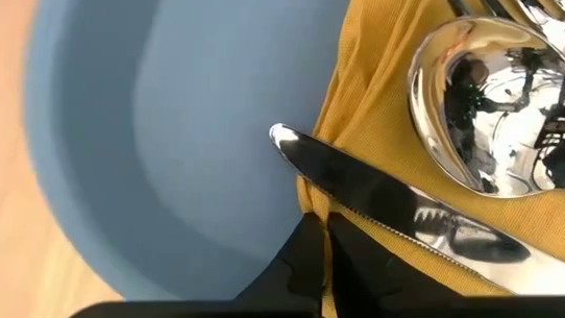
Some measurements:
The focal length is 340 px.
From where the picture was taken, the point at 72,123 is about 10 centimeters away.
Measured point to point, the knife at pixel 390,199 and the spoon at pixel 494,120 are 4 centimeters apart.
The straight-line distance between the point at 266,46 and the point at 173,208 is 6 centimeters.
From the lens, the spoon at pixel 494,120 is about 10 centimeters away.
